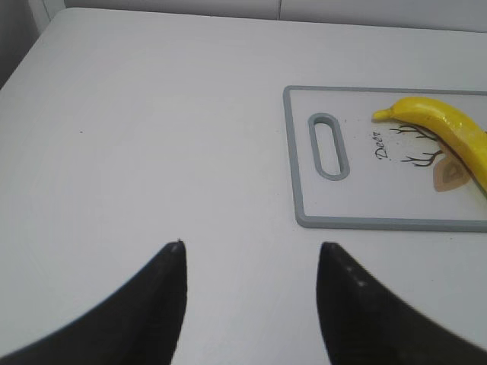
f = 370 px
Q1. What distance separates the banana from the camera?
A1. That's 18.2 in.

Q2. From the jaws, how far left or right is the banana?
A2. My estimate is 8.9 in right.

